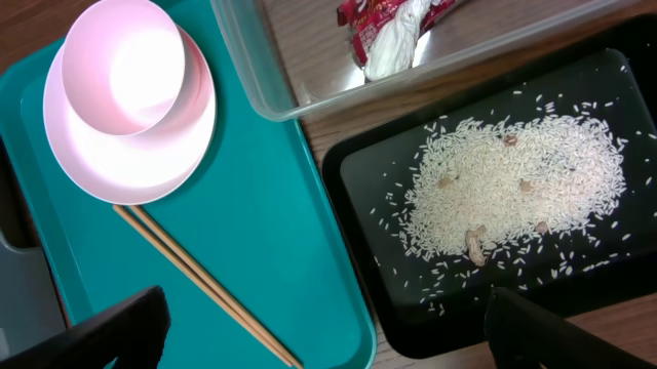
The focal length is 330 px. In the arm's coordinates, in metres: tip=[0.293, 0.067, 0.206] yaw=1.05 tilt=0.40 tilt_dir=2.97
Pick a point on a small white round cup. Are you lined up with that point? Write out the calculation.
Small white round cup: at (124, 47)
Going straight down, the gripper lands at: (360, 207)
Gap right in the picture ≈ -0.235 m
Gap up in the picture ≈ 0.156 m
Picture right, in the arm's axes = (cos(yaw), sin(yaw)) = (cos(1.05), sin(1.05)) = (0.498, 0.867)
Picture up, in the arm's axes = (-sin(yaw), cos(yaw)) = (-0.867, 0.498)
Move = gap right * picture right + gap up * picture up = -0.235 * (0.498, 0.867) + 0.156 * (-0.867, 0.498) = (-0.252, -0.126) m
New position = tip + move = (0.293, 0.067) + (-0.252, -0.126) = (0.041, -0.059) m
Length of the move = sqrt((-0.252)^2 + (-0.126)^2) = 0.282 m
Lined up (within 0.02 m)? 0.282 >= 0.02, so no
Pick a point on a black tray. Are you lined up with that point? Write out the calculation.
Black tray: at (578, 73)
Going straight down, the gripper lands at: (360, 207)
Gap right in the picture ≈ 0.176 m
Gap up in the picture ≈ 0.115 m
Picture right, in the arm's axes = (cos(yaw), sin(yaw)) = (cos(1.05), sin(1.05)) = (0.498, 0.867)
Picture up, in the arm's axes = (-sin(yaw), cos(yaw)) = (-0.867, 0.498)
Move = gap right * picture right + gap up * picture up = 0.176 * (0.498, 0.867) + 0.115 * (-0.867, 0.498) = (-0.012, 0.210) m
New position = tip + move = (0.293, 0.067) + (-0.012, 0.210) = (0.281, 0.277) m
Length of the move = sqrt((-0.012)^2 + 0.210^2) = 0.210 m
Lined up (within 0.02 m)? 0.210 >= 0.02, so no
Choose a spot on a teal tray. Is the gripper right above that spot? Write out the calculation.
Teal tray: at (247, 215)
Going straight down, the gripper lands at: (360, 207)
Gap right in the picture ≈ -0.109 m
Gap up in the picture ≈ -0.011 m
Picture right, in the arm's axes = (cos(yaw), sin(yaw)) = (cos(1.05), sin(1.05)) = (0.498, 0.867)
Picture up, in the arm's axes = (-sin(yaw), cos(yaw)) = (-0.867, 0.498)
Move = gap right * picture right + gap up * picture up = -0.109 * (0.498, 0.867) + (-0.011) * (-0.867, 0.498) = (-0.045, -0.100) m
New position = tip + move = (0.293, 0.067) + (-0.045, -0.100) = (0.248, -0.033) m
Length of the move = sqrt((-0.045)^2 + (-0.100)^2) = 0.110 m
Lined up (within 0.02 m)? 0.110 >= 0.02, so no
